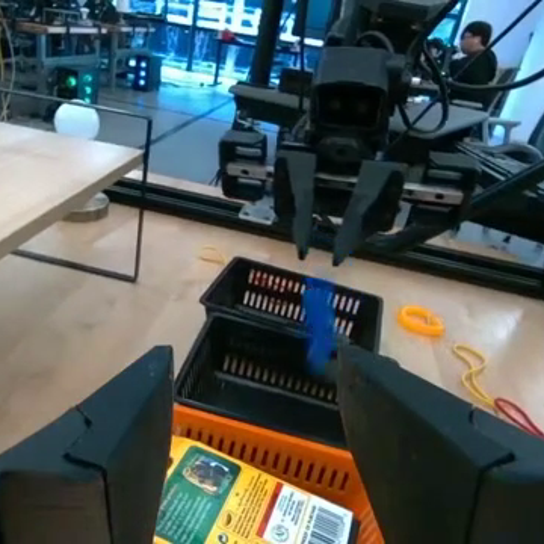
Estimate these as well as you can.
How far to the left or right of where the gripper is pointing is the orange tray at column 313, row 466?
Right: 5.3 centimetres.
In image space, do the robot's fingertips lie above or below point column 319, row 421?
Above.
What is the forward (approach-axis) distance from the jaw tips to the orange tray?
14.1 centimetres.
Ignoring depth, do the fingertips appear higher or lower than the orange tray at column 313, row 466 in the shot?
Higher.
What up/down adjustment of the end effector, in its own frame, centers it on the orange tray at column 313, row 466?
Down: 15.1 centimetres.
